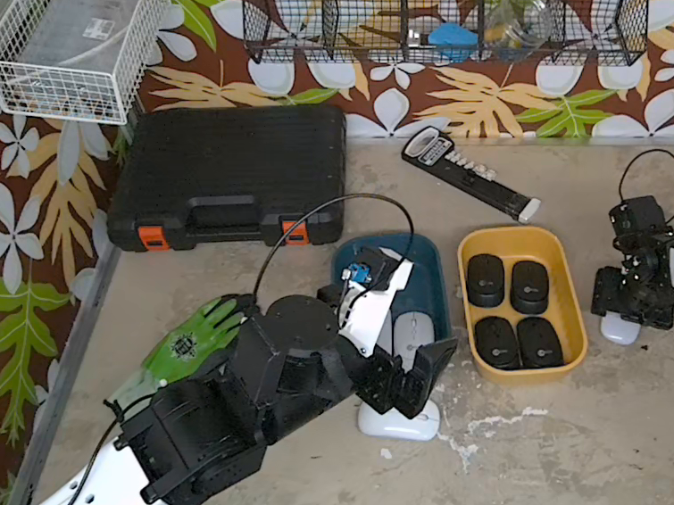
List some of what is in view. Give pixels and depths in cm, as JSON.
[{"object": "clear glass jar", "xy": [516, 16], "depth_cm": 100.4}, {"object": "black tool case", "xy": [188, 173], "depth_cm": 108.0}, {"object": "blue lid in basket", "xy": [453, 42], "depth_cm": 95.6}, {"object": "black lint roller stick", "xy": [428, 146], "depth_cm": 120.9}]
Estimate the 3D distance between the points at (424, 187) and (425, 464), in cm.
48.4
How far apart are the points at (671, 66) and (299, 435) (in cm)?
84.9
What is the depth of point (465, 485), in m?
0.848
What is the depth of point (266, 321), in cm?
48.3
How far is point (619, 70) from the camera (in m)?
1.146
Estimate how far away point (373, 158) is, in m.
1.214
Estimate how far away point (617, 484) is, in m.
0.851
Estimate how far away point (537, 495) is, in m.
0.840
